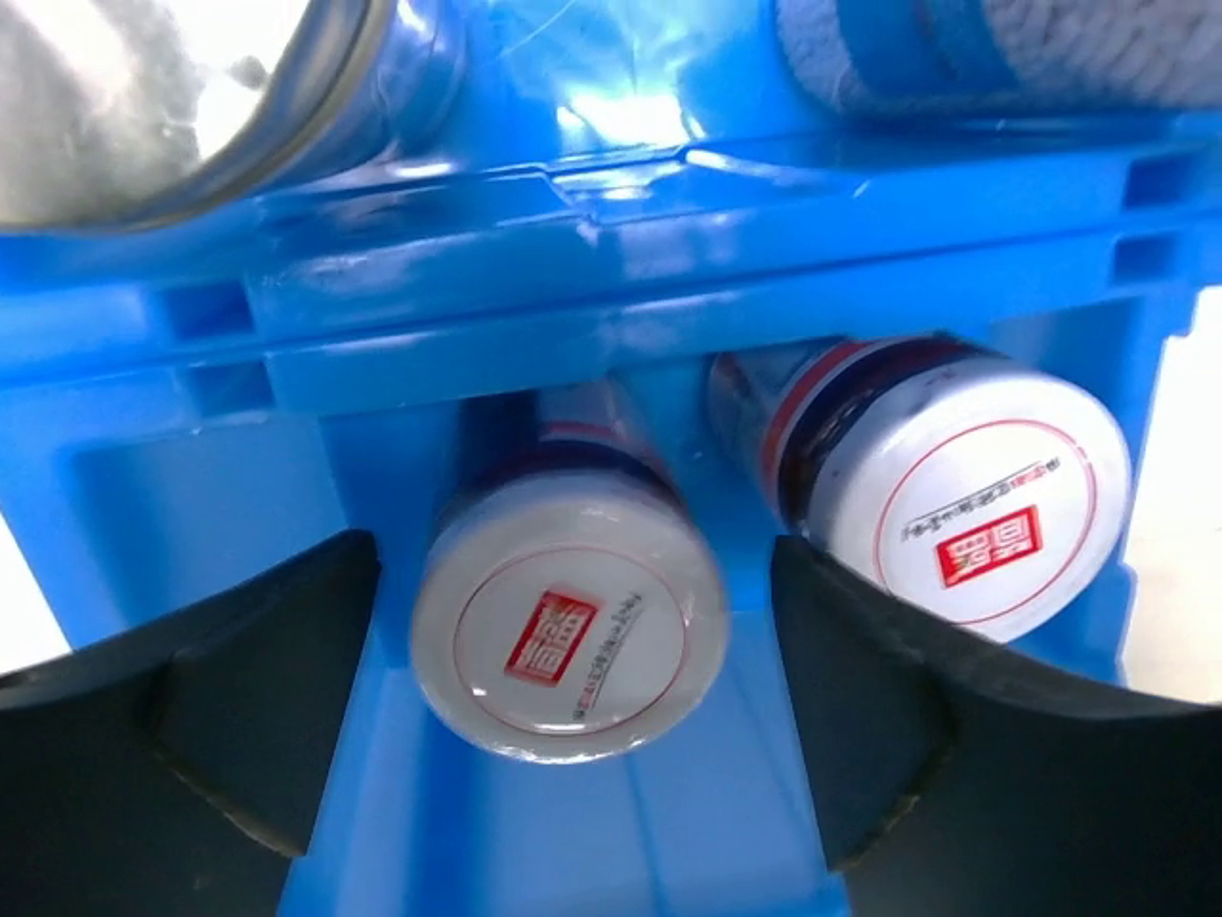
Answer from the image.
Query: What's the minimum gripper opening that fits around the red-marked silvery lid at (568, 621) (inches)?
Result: About 2.2 inches.
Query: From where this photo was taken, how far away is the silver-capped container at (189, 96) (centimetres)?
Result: The depth is 5.2 centimetres.
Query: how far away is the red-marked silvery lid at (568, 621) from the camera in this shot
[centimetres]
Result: Looks like 13.1 centimetres.
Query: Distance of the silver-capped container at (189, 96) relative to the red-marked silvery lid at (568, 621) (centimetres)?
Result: Roughly 9.8 centimetres.
